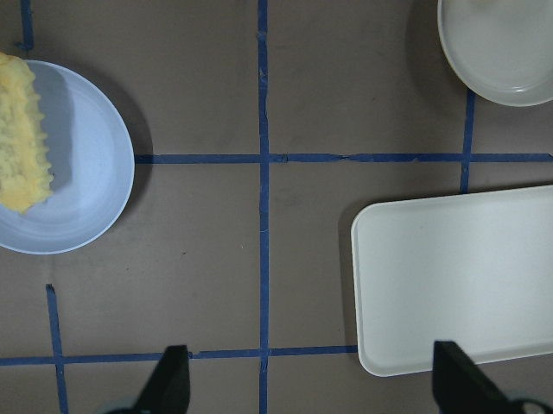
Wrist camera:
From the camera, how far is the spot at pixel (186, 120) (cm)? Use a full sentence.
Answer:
Seen from the camera, the spot at pixel (186, 120) lies at a depth of 44.1 cm.
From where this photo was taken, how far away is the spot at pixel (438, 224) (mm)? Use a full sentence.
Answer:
The camera is separated from the spot at pixel (438, 224) by 483 mm.
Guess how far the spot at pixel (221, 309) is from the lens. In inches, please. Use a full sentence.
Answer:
The estimated depth of the spot at pixel (221, 309) from the camera is 19.0 in.
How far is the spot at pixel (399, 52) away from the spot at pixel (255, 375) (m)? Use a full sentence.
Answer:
Between the spot at pixel (399, 52) and the spot at pixel (255, 375), the distance is 0.423 m.
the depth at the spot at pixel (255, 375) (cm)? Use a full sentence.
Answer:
The spot at pixel (255, 375) sits 50.0 cm from the camera.
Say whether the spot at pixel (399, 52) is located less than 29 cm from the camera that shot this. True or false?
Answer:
False.
